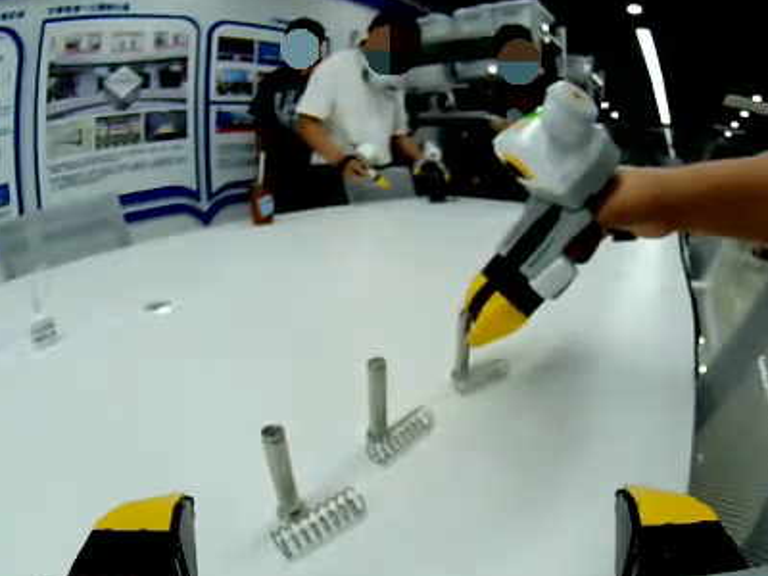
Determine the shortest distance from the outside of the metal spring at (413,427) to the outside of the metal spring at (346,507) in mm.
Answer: 40 millimeters.
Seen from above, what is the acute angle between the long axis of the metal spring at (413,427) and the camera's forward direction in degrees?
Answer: 50°.
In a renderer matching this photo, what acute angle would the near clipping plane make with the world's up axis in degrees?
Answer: 18°.
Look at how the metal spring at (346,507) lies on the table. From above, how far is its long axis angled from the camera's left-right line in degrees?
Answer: 41°.
